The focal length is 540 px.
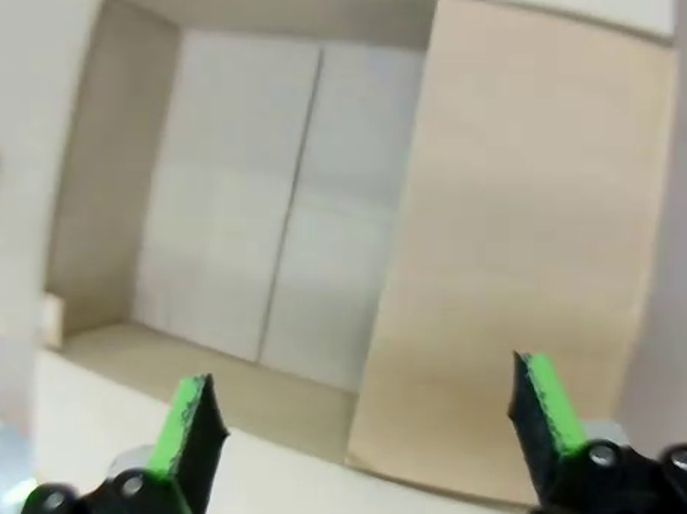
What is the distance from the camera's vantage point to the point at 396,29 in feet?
1.05

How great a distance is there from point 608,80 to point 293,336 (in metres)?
0.27

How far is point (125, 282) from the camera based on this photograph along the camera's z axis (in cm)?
41.2

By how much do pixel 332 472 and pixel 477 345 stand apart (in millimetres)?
98

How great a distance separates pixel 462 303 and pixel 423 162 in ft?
0.22

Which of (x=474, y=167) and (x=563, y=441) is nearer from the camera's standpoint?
(x=563, y=441)

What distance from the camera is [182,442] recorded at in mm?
110

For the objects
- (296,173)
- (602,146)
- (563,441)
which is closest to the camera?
(563,441)

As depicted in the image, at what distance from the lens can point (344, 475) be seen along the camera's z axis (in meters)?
0.26

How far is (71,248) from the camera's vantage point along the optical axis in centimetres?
34.5

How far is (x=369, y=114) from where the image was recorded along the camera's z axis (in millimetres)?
370

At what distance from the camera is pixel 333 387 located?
1.244 feet

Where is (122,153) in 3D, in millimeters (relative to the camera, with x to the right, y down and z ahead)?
(-165, -77, 377)

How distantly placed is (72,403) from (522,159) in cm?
29.3

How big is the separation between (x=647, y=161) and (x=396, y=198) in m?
0.18

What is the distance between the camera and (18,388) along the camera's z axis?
1.418ft

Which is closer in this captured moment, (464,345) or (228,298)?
(464,345)

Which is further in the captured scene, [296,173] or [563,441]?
[296,173]

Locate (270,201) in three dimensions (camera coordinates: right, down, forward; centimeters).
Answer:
(-5.3, -4.0, 39.1)

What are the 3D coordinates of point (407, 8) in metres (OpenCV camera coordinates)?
(0.035, -0.139, 0.281)

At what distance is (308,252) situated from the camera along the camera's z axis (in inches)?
15.12

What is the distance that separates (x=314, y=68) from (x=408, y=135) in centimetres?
8.8

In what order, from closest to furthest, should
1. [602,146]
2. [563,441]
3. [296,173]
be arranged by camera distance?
[563,441], [602,146], [296,173]
